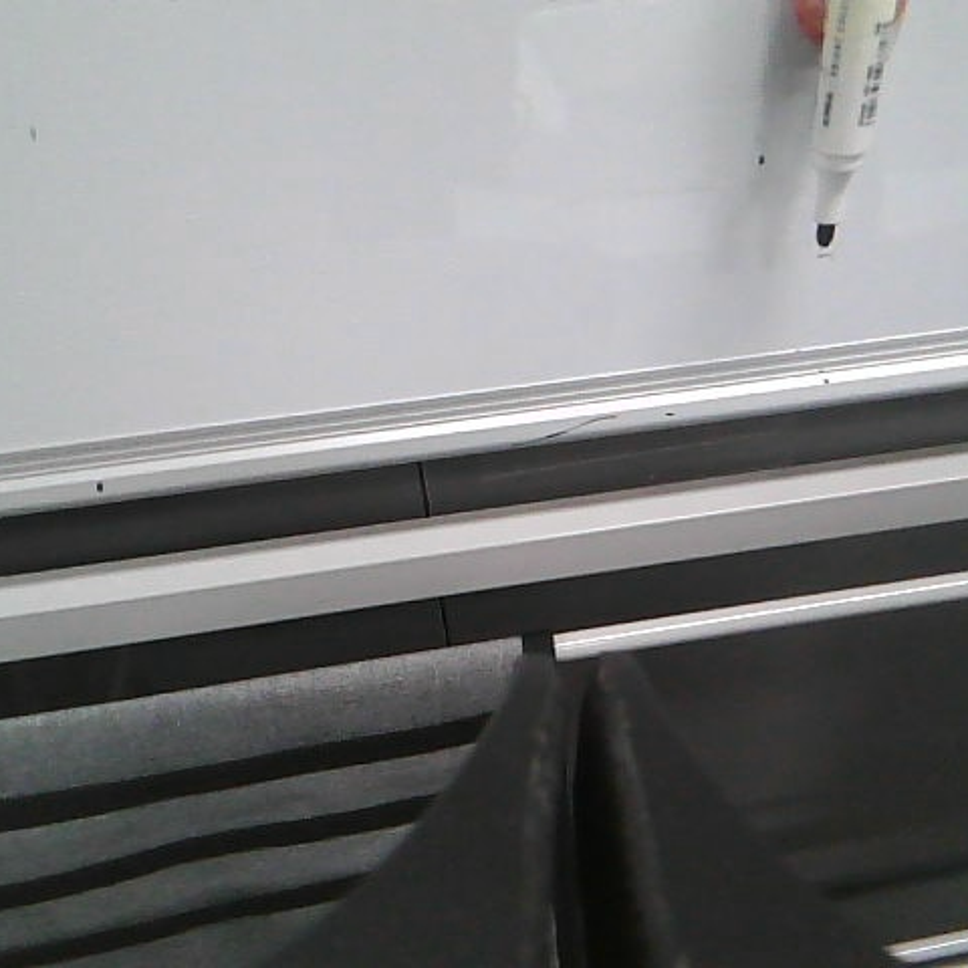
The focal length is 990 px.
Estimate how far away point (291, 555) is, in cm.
29.9
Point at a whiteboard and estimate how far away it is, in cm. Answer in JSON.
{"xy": [216, 212], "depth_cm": 24.5}
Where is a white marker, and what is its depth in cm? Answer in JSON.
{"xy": [843, 130], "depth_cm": 23.6}
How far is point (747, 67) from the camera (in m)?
0.250
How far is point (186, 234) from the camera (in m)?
0.247
